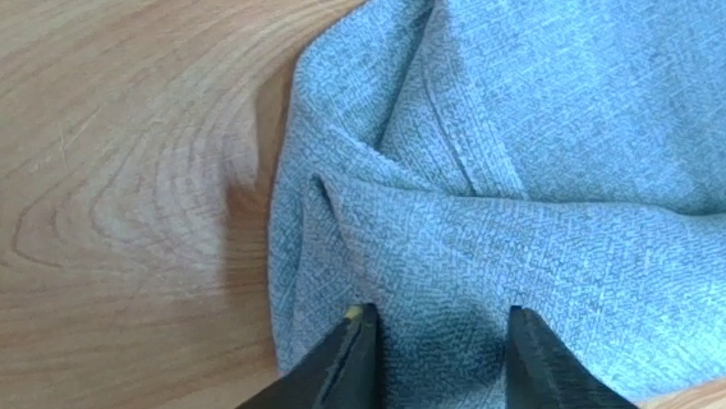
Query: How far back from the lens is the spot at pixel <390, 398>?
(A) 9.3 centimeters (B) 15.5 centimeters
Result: (B) 15.5 centimeters
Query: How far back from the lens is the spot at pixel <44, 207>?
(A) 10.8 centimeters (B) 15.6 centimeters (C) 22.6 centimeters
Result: (B) 15.6 centimeters
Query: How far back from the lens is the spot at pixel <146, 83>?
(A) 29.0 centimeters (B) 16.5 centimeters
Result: (B) 16.5 centimeters
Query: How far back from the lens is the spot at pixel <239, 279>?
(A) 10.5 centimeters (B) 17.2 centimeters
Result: (B) 17.2 centimeters
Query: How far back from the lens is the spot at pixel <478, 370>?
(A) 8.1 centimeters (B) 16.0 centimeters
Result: (B) 16.0 centimeters
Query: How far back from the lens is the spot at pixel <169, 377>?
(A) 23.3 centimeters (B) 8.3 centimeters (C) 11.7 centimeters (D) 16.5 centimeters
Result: (D) 16.5 centimeters
